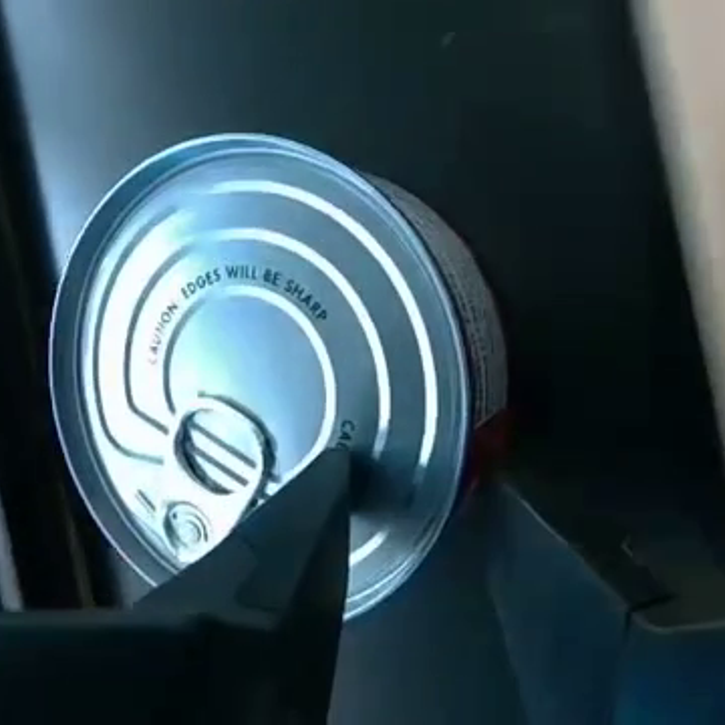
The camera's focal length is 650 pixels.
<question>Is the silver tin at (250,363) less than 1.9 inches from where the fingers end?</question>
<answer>Yes</answer>
